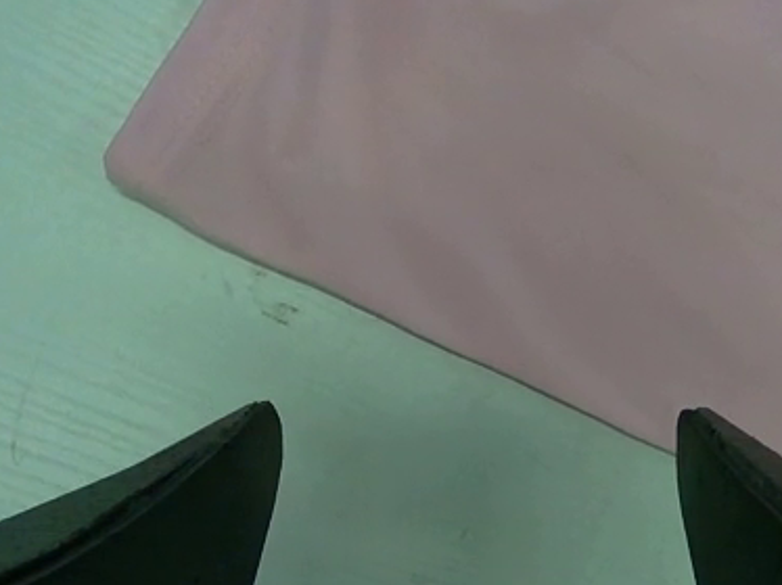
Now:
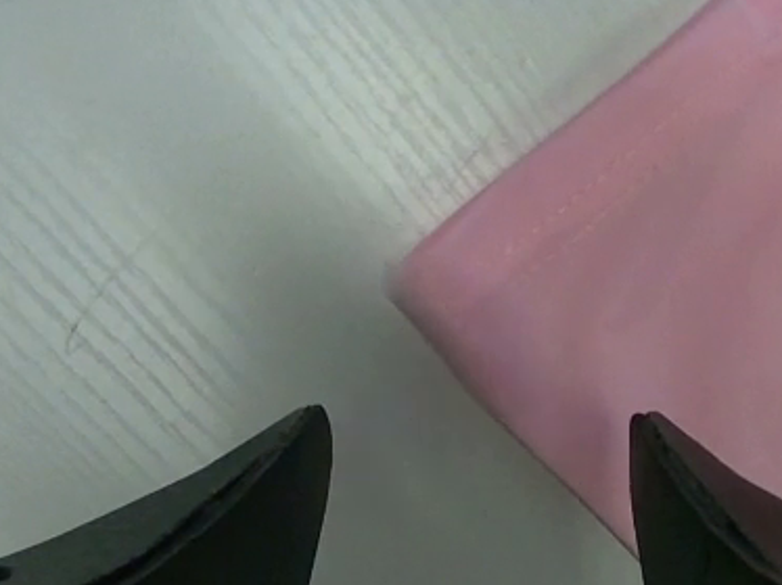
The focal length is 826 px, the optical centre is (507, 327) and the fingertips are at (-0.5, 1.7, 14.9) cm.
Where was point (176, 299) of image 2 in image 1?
[76, 396]
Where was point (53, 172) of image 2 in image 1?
out of view
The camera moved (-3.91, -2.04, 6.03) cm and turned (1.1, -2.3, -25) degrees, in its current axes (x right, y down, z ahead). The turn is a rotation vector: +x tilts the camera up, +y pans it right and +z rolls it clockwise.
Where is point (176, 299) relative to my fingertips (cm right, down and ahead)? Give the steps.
In image 1: (76, 396)
Lens distortion: small
Corrected for the turn = (76, 396) rotated by (-1.1, 2.3, 25) degrees = (124, 232)
Disparity in y = 232 − 299 = -67 px
Pixels from centre = 232 − 327 = -95 px
Depth = (focal length × move down − pixels from centre × move ahead) / disparity = (826 × (-2.04) − (-95) × 6.03) / (-67) = (-1685.04 − (-572.85)) / (-67) = -1112.19 / (-67) = 16.6 cm
Right of the camera = (x − centre x) × depth / focal length = (176 − 507) × 16.6 / 826 = -6.7 cm
Down from the camera = (y − centre y) × depth / focal length = (299 − 327) × 16.6 / 826 = -0.6 cm
Offset = (right, down, depth) − fingertips = (-6.7, -0.6, 16.6) − (-0.5, 1.7, 14.9) = (-6.2, -2.3, 1.7) cm
Between the fingers? no
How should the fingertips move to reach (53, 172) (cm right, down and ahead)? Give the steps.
In image 1: out of view, so can't triangulate
Depth by eye ≈ 15.3 cm
Right of the camera = (x − centre x) × depth / focal length = (53 − 507) × 15.3 / 826 = -8.4 cm
Down from the camera = (y − centre y) × depth / focal length = (172 − 327) × 15.3 / 826 = -2.9 cm
Offset = (right, down, depth) − fingertips = (-8.4, -2.9, 15.3) − (-0.5, 1.7, 14.9) = (-7.9, -4.6, 0.4) cm
Between the fingers? no
